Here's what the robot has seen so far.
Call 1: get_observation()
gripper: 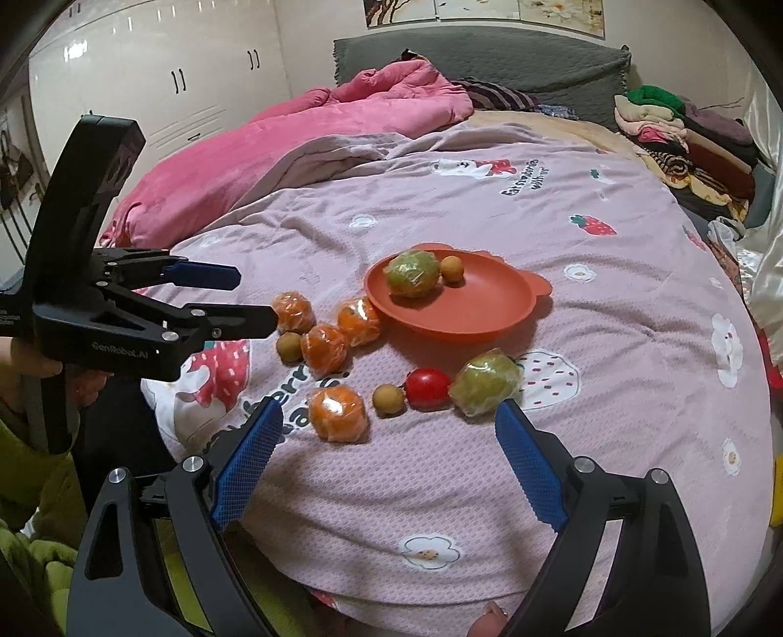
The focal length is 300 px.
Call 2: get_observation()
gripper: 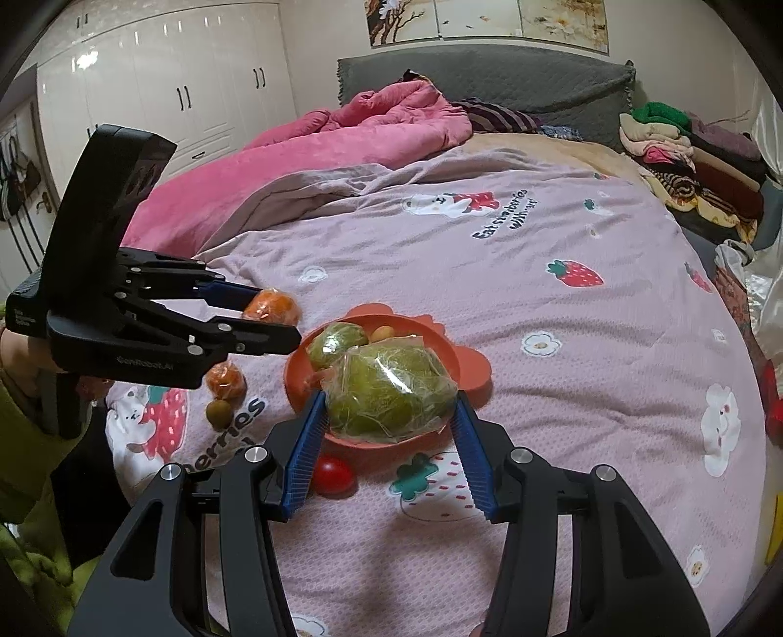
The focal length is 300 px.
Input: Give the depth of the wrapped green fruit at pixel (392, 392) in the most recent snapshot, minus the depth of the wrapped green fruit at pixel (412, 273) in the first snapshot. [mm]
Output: -165 millimeters
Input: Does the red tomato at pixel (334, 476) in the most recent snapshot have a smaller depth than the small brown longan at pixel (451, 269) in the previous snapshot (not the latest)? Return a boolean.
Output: True
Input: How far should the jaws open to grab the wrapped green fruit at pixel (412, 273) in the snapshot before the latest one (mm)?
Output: 53 millimeters
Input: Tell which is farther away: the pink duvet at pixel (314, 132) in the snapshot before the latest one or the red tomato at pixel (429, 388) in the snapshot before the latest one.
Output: The pink duvet
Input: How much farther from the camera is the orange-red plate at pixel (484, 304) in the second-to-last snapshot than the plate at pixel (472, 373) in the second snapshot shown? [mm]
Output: 49 millimeters
